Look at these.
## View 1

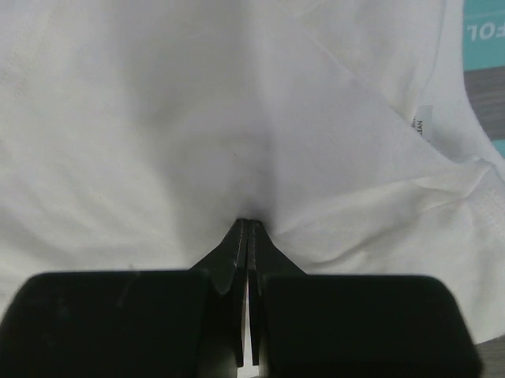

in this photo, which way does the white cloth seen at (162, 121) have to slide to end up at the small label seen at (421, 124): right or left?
Right.
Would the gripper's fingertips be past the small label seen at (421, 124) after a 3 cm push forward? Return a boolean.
True
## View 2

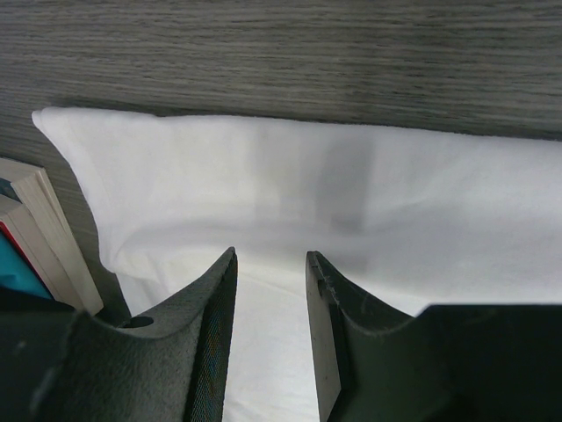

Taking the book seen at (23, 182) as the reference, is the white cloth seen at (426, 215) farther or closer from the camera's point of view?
Closer.
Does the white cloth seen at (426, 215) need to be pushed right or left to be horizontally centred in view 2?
Left.
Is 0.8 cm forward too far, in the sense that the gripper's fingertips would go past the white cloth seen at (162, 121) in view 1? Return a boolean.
False
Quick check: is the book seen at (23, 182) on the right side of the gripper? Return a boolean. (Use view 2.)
False
